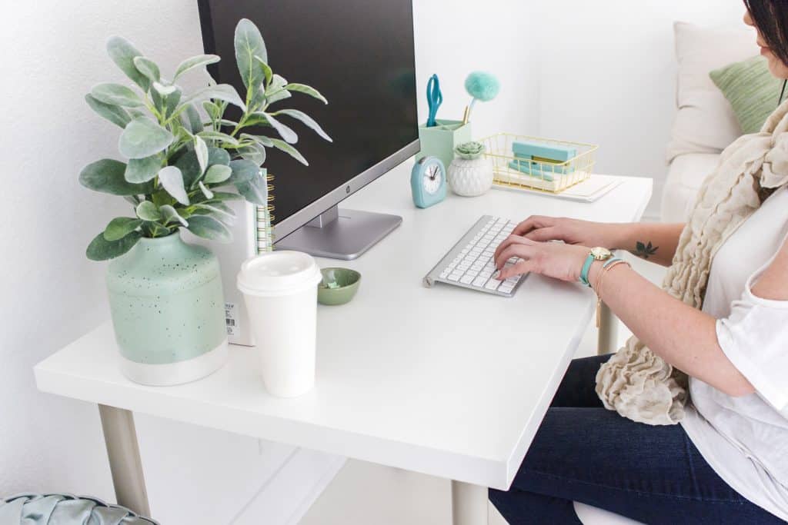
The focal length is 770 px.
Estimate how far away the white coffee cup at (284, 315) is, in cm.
83.0
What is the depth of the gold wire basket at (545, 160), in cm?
162.5
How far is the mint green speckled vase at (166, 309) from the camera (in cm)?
86.4
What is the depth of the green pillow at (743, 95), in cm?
253.3
